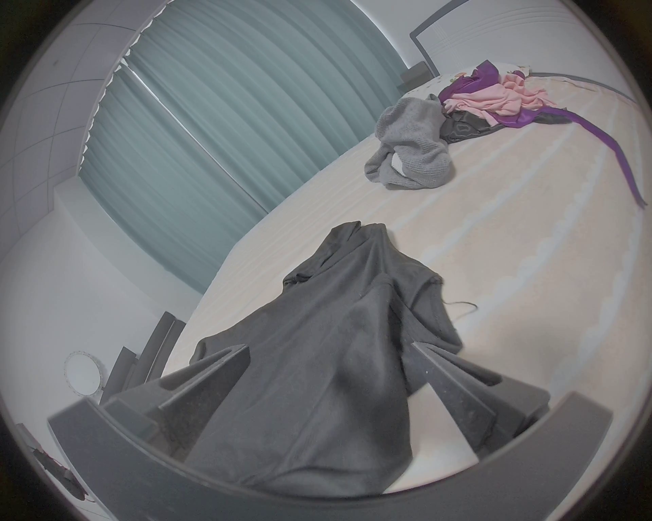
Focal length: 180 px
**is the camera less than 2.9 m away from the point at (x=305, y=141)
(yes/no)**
yes

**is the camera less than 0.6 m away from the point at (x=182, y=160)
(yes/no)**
no

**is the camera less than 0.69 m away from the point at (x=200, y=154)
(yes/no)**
no

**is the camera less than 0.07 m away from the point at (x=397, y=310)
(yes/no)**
no

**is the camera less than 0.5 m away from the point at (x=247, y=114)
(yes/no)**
no

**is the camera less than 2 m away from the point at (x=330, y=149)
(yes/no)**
yes

